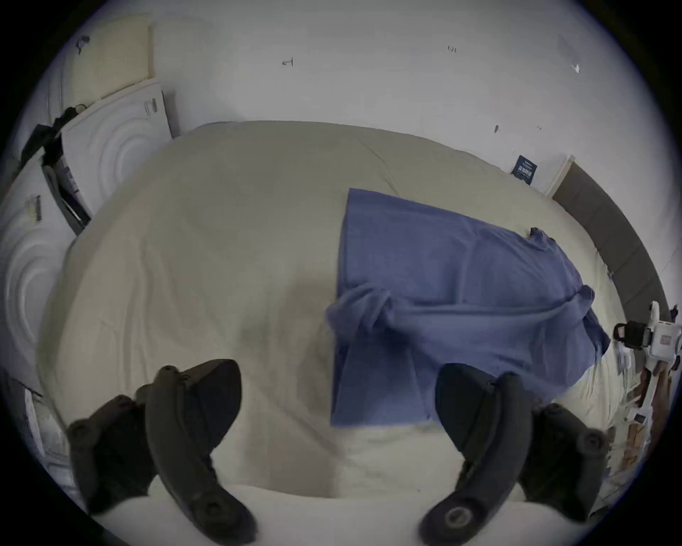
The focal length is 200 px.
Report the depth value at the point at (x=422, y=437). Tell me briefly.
The depth is 122 mm.
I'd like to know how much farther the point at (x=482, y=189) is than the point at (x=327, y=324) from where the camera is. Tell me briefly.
The point at (x=482, y=189) sits 258 mm further back.
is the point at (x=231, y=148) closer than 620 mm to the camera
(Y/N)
Y
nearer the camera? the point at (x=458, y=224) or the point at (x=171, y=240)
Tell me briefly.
The nearer one is the point at (x=171, y=240).
